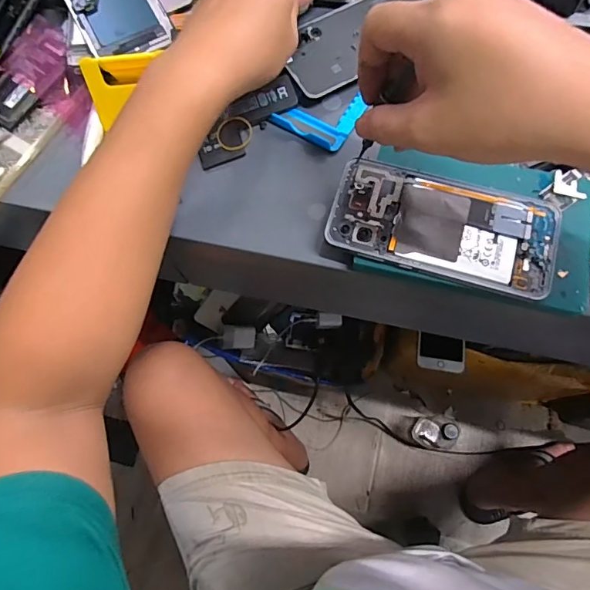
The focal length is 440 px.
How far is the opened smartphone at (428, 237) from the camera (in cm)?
32.7
